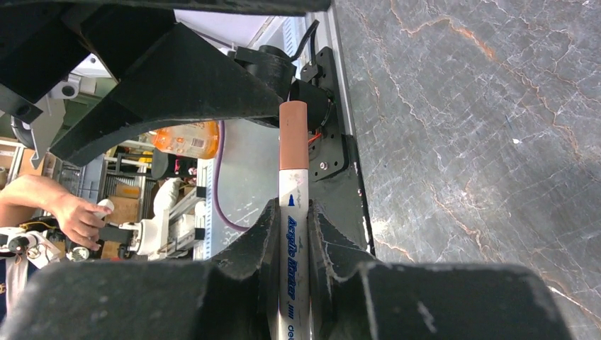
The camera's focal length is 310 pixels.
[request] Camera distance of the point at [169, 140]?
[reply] 0.679 m
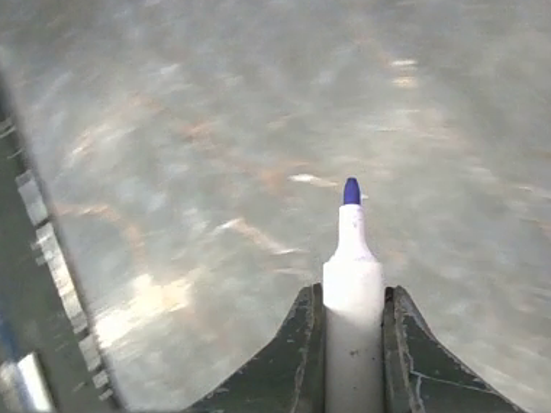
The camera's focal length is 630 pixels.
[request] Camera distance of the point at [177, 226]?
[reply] 0.311 m
